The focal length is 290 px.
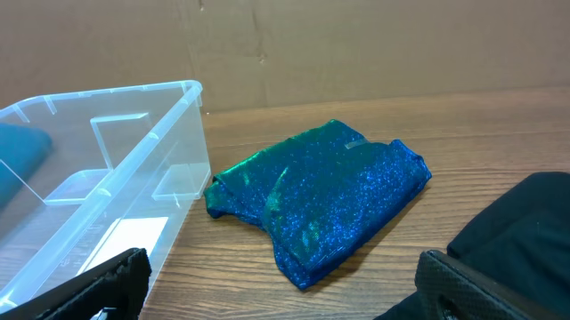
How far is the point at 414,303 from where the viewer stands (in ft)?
0.783

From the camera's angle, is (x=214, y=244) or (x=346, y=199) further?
(x=214, y=244)

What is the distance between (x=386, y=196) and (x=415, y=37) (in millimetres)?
383

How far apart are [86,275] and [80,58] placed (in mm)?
711

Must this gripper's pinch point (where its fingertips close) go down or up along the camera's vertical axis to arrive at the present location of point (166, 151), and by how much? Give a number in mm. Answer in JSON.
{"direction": "up", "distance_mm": 42}

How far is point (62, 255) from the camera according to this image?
6.30 inches

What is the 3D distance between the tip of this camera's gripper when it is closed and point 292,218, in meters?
0.199

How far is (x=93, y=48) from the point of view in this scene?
23.69 inches

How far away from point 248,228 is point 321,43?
39.6cm

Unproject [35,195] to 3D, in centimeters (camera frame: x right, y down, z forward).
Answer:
(-35.7, 5.3, 41.3)

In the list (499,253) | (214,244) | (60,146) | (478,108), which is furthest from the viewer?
(478,108)

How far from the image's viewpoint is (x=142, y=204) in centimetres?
26.0

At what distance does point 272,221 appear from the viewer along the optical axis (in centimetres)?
29.8

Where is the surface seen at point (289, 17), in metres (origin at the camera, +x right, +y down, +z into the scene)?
(0.014, -0.268, 0.543)

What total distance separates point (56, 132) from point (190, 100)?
0.259m

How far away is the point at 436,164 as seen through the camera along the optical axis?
0.395 m

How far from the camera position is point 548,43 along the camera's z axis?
1.720 feet

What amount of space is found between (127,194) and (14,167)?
0.285 m

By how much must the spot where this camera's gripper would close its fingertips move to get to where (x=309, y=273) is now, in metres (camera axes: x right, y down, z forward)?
(0.024, 0.066, 0.158)

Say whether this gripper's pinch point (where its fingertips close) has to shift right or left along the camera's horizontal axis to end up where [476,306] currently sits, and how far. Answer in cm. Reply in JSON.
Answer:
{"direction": "right", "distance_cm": 4.5}

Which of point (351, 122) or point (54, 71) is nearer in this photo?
point (351, 122)

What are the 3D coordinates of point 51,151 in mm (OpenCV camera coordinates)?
(-356, -11, 441)

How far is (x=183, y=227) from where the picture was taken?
0.354 m

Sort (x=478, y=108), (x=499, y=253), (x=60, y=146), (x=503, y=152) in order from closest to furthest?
(x=499, y=253), (x=503, y=152), (x=60, y=146), (x=478, y=108)

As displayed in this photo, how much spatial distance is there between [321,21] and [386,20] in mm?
119

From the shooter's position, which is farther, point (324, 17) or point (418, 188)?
point (324, 17)

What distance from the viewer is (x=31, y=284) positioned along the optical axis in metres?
0.144
